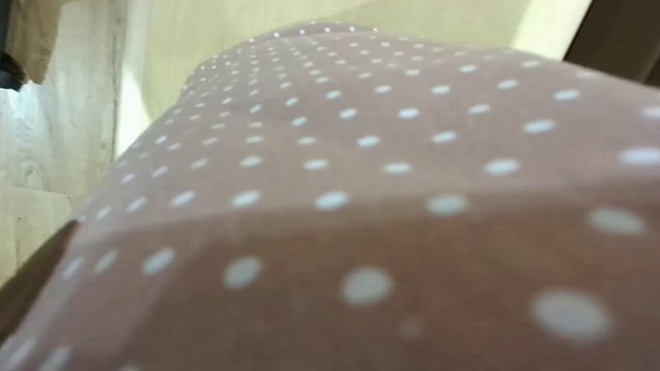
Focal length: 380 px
Tell me the distance from the camera to point (142, 115).
roughly 42.8 centimetres
Could you estimate how far point (553, 29) is from the camera?
roughly 47.4 centimetres
Say how far point (120, 60) is from point (164, 35).
roughly 5.5 centimetres
Find the distance between point (164, 35) and the camera.
roughly 40.2 centimetres
Could you estimate how far point (237, 30) is from the camera?
roughly 41.1 centimetres
